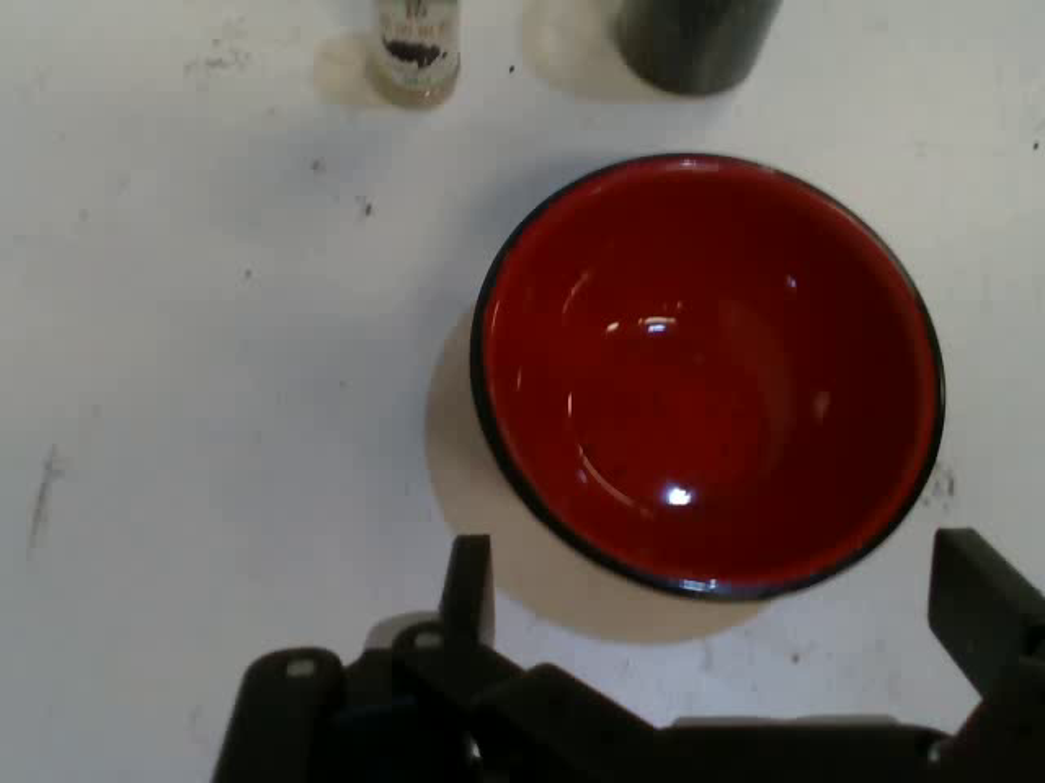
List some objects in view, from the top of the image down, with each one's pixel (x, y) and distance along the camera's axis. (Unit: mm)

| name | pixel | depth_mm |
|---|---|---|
| small glass bottle | [417, 41] | 388 |
| dark gray cup | [680, 46] | 410 |
| red bowl | [704, 374] | 385 |

